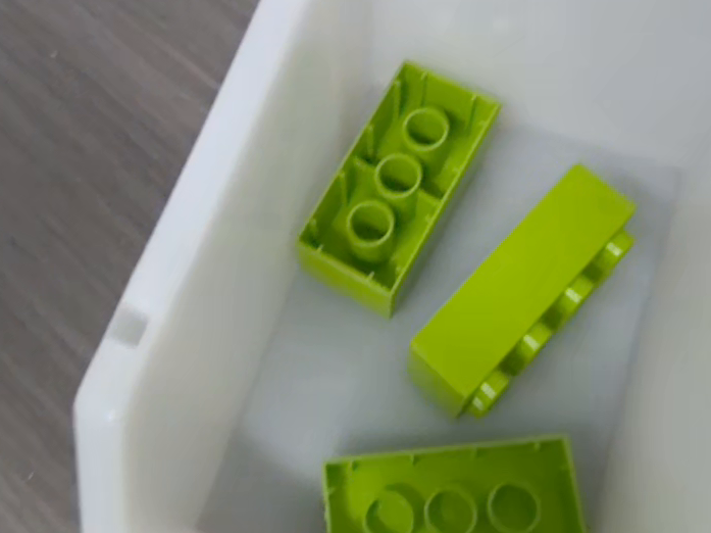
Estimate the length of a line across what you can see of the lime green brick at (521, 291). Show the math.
Actual span ≈ 2.5 cm
Edges: (486, 259), (561, 327)
Span in the image = √((561 − 486)² + (327 − 259)²) = 101 px
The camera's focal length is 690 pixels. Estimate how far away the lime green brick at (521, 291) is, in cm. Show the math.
Distance = focal length × actual span / span in the image = 690 × 2.5 / 101 = 17.1 cm
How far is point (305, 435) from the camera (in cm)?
19.8
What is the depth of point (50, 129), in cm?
24.6
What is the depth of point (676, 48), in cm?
16.8
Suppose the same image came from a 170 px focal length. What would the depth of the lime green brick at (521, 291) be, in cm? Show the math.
Distance = focal length × actual span / span in the image = 170 × 2.5 / 101 = 4.2 cm
